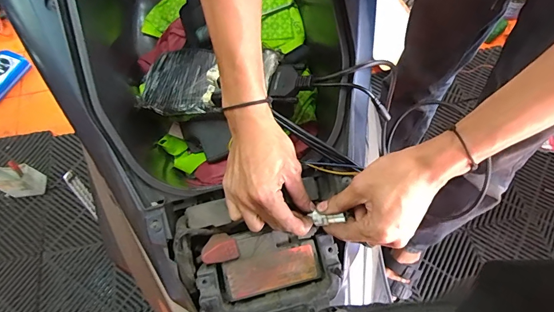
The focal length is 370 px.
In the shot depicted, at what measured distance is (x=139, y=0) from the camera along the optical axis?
0.597 metres

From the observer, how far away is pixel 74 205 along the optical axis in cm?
111.3

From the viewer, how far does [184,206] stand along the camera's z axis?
0.443 meters

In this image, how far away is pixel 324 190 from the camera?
0.458 m

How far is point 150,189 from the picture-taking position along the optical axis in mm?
427

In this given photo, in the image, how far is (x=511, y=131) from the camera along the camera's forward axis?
0.989 feet

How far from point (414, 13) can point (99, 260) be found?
3.261 ft

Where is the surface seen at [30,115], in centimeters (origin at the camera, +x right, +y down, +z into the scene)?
(-80.7, -13.4, 122.4)

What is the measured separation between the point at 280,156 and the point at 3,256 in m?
1.046

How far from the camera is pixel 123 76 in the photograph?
56.9 cm

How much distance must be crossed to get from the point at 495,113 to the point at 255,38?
23.1cm

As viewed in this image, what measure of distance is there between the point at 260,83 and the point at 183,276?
0.224 meters

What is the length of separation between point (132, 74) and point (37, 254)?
0.761 meters

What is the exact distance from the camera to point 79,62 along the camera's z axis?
40.9 centimetres

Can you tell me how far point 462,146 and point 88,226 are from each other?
3.490 feet

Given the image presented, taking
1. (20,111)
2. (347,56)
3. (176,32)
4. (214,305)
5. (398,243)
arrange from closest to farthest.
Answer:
(398,243) → (214,305) → (347,56) → (176,32) → (20,111)

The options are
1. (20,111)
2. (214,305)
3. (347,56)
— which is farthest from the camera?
(20,111)

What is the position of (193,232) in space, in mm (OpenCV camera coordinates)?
(-93, 85, 417)

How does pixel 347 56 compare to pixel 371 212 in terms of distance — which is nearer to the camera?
pixel 371 212

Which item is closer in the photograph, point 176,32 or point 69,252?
point 176,32

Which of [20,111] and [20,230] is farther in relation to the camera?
[20,111]

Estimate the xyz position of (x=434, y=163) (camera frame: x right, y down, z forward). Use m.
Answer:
(0.143, 0.007, 0.331)

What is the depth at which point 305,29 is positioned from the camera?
57.7 cm
